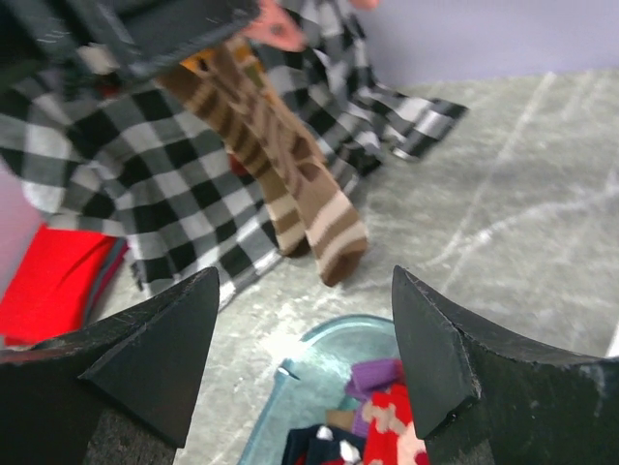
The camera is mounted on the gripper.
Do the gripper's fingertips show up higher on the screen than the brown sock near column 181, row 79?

Nope.

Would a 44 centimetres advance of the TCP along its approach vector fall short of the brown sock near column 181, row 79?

Nope.

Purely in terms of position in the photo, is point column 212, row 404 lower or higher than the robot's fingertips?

Lower.

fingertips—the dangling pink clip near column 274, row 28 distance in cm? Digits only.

16.3

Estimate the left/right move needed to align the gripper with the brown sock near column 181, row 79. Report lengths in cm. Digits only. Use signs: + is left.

10.6

